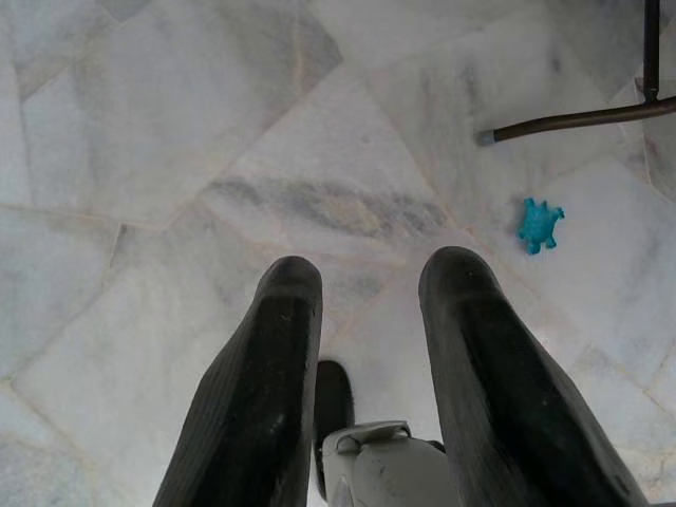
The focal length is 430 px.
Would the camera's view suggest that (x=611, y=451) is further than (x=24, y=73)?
No

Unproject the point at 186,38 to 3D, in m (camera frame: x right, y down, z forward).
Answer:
(-0.275, -0.380, 0.734)

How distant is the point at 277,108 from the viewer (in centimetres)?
71.6

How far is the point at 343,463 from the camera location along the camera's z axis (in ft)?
1.091

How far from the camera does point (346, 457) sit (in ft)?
1.082

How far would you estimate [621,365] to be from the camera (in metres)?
0.680

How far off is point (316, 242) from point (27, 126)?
20.12 inches

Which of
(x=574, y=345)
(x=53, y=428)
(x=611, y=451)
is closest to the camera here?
(x=611, y=451)

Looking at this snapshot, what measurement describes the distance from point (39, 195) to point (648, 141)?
104.4 cm

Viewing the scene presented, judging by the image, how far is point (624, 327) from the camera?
2.262 ft

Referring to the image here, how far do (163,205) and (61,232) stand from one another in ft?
0.523

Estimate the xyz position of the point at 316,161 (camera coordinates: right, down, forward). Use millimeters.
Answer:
(-45, -157, 702)

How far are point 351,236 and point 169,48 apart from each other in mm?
457

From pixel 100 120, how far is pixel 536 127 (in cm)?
70.3

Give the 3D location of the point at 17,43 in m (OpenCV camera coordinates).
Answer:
(-0.554, -0.362, 0.715)

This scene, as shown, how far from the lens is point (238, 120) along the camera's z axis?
708mm

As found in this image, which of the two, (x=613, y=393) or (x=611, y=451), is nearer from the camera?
(x=611, y=451)

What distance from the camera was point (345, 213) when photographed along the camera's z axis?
68.7cm

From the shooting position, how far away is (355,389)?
25.13 inches

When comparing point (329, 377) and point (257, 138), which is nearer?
point (329, 377)

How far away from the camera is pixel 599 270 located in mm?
700

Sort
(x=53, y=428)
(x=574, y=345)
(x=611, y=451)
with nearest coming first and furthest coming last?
(x=611, y=451) < (x=53, y=428) < (x=574, y=345)

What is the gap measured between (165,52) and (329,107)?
0.300 metres
